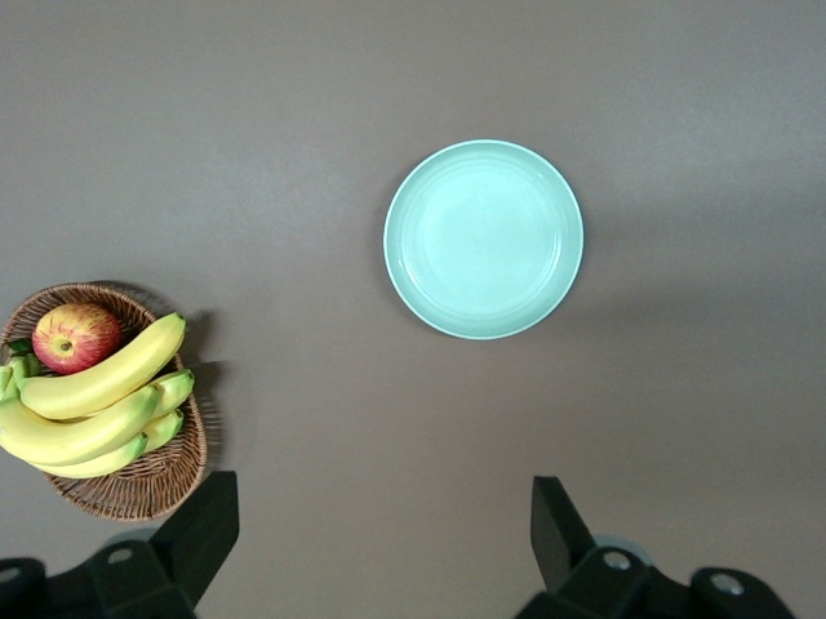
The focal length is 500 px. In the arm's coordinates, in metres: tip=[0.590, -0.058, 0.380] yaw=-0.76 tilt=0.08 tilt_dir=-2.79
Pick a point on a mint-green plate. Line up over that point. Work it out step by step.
Mint-green plate: at (483, 226)
Spot straight below the gripper: (419, 319)
Offset right in the image ≈ 0.067 m
Offset up in the image ≈ 0.094 m
Image right, in the arm's axes = (cos(yaw), sin(yaw)) = (cos(-0.76), sin(-0.76)) = (0.725, -0.689)
Image up, in the arm's axes = (-sin(yaw), cos(yaw)) = (0.689, 0.725)
Move = offset right · image right + offset up · image up = 0.067 · (0.725, -0.689) + 0.094 · (0.689, 0.725) = (0.113, 0.022) m
Goal = tip + move = (0.590, -0.058) + (0.113, 0.022) = (0.703, -0.036) m
Length of the move = √(0.113² + 0.022²) = 0.115 m
Already lined up (within 0.02 m)? 0.115 ≥ 0.02, so no
